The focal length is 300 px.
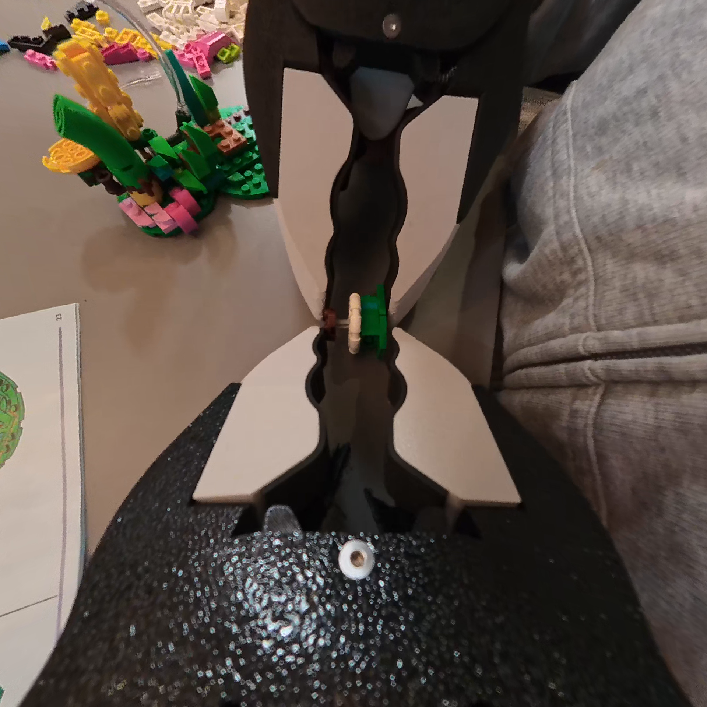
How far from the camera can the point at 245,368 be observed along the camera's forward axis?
0.486 feet

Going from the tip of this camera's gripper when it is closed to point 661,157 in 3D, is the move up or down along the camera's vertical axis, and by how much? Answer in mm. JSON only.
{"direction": "up", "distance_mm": 40}

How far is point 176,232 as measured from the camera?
0.559ft

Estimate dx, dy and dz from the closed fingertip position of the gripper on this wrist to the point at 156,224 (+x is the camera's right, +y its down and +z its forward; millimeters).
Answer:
(-108, -62, 19)

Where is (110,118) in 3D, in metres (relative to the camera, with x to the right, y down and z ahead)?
(-0.116, -0.113, 0.142)

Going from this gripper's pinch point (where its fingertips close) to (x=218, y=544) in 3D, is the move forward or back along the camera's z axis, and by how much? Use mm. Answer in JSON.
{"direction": "back", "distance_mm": 89}

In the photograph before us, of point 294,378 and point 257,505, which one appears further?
point 294,378

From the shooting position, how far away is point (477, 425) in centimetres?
8.0

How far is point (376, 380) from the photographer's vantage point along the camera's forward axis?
0.149m

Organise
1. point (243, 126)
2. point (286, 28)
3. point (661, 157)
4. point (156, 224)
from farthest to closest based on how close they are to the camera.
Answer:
point (243, 126) > point (156, 224) > point (286, 28) > point (661, 157)

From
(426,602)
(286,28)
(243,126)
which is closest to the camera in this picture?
(426,602)

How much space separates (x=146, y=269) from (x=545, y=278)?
0.192 metres

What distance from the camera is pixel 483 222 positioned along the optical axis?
0.182 metres

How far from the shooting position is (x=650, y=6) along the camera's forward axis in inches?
3.53

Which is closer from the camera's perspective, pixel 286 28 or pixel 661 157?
pixel 661 157

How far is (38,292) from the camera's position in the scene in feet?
0.510

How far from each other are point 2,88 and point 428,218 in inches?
11.97

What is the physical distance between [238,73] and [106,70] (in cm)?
11.5

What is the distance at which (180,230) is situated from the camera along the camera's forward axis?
17.1cm

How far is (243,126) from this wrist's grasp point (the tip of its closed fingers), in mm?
153

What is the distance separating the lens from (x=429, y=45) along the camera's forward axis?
96 millimetres

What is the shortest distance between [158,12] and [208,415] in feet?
1.118

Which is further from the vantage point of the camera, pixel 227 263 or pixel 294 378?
pixel 227 263

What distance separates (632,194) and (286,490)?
11.6 centimetres

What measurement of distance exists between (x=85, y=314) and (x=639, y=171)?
9.00 inches

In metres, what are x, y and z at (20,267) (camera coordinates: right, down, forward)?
(-0.179, -0.046, 0.159)

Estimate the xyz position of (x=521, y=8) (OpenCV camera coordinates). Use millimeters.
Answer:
(54, -110, 95)
